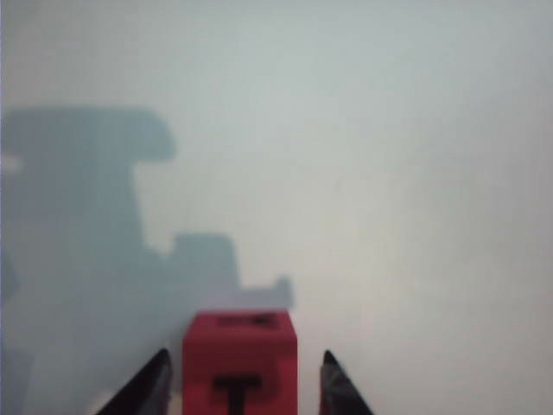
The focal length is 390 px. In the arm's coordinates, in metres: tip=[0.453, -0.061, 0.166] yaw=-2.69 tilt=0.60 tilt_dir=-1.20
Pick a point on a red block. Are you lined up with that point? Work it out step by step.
Red block: pixel (238, 354)
Going straight down, the gripper lands at: (254, 296)
Gap right in the image ≈ -0.005 m
Gap up in the image ≈ -0.018 m
Image right, in the arm's axes = (cos(yaw), sin(yaw)) = (cos(-2.69), sin(-2.69)) = (-0.900, -0.436)
Image up, in the arm's axes = (-sin(yaw), cos(yaw)) = (0.436, -0.900)
Move = gap right × image right + gap up × image up = -0.005 × (-0.900, -0.436) + (-0.018) × (0.436, -0.900) = (-0.003, 0.018) m
Target = tip + move = (0.453, -0.061) + (-0.003, 0.018) = (0.450, -0.043) m
Length of the move = √((-0.003)² + 0.018²) = 0.018 m
Lined up (within 0.02 m)? 0.018 < 0.02, so yes
